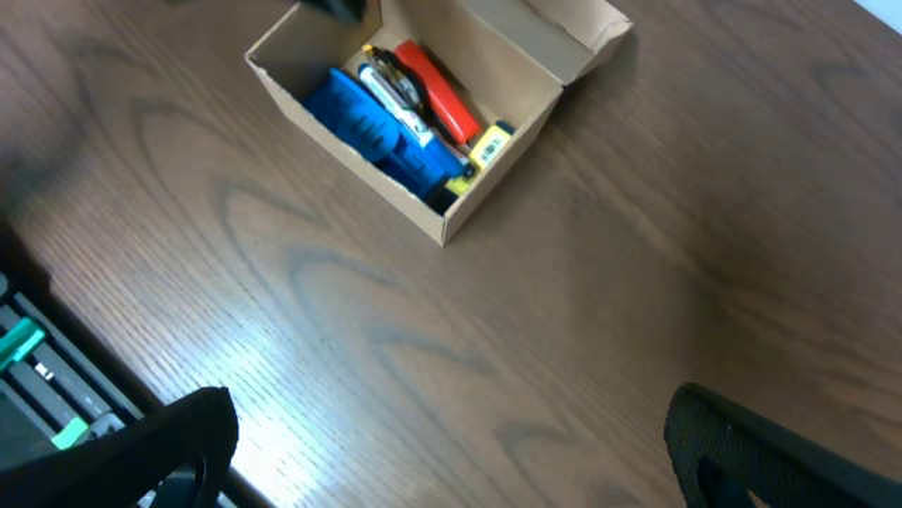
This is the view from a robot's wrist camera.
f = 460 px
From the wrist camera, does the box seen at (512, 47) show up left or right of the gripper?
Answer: Right!
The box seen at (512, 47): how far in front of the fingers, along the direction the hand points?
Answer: 29.6 centimetres ahead.
